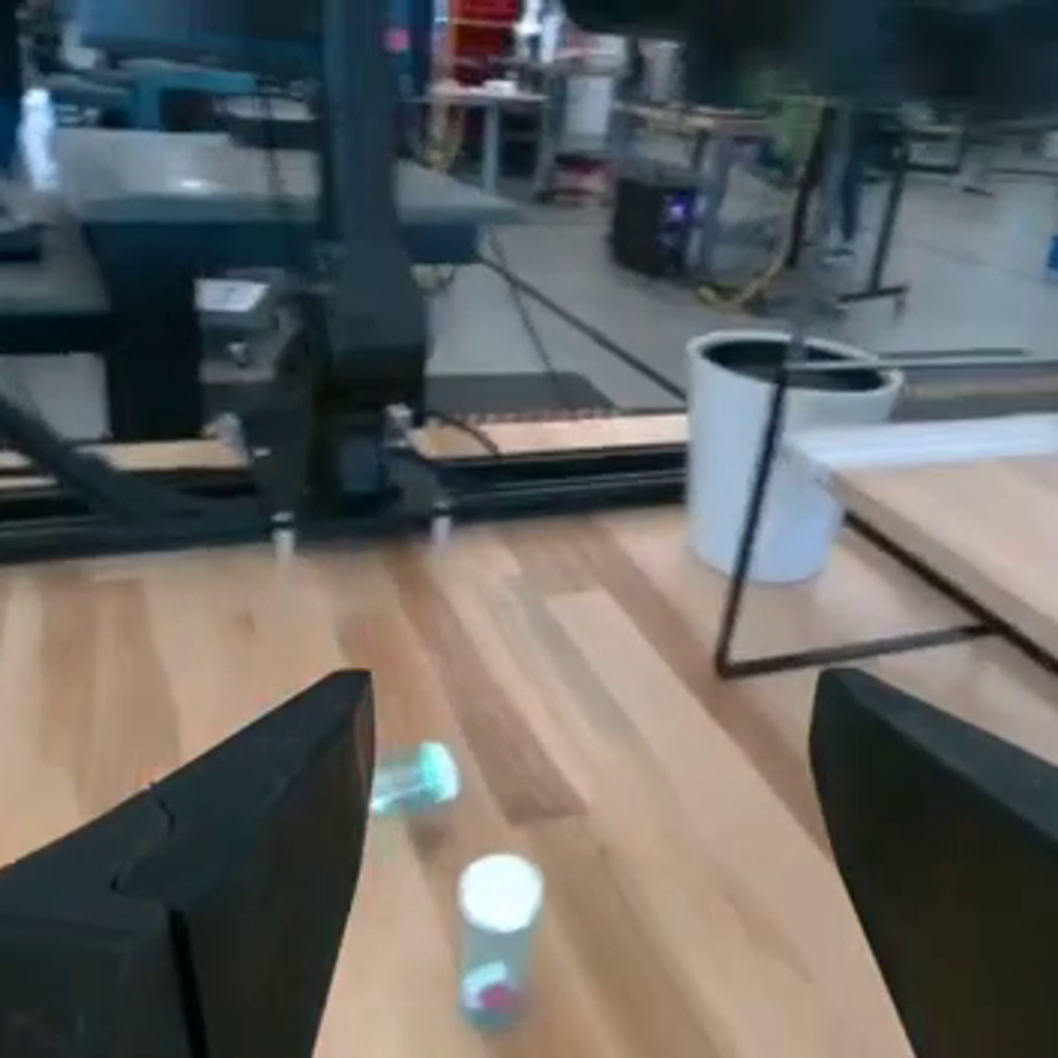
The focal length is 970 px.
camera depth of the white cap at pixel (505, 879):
32.5 centimeters
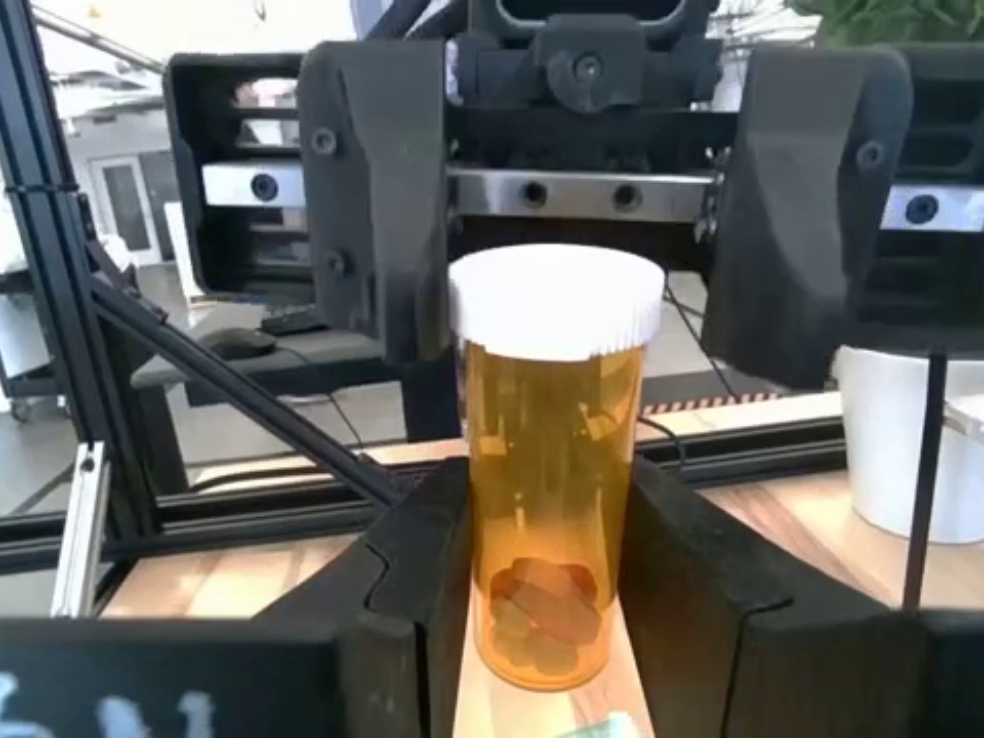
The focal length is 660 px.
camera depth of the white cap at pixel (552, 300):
7.7 centimeters
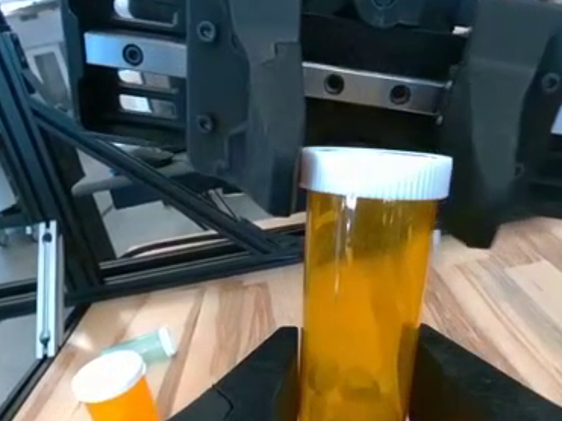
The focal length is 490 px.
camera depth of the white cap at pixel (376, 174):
8.2 centimeters
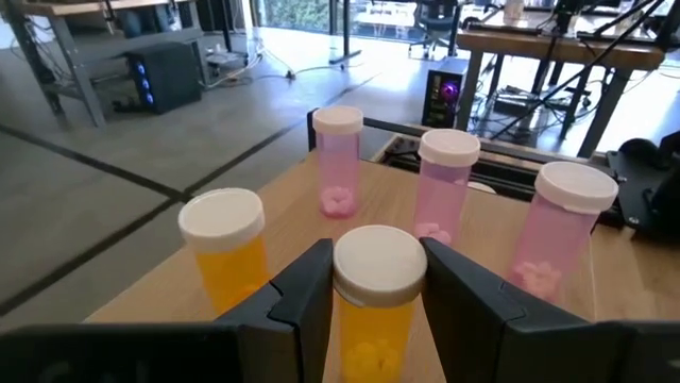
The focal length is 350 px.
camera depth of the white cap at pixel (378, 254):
9.3 centimeters
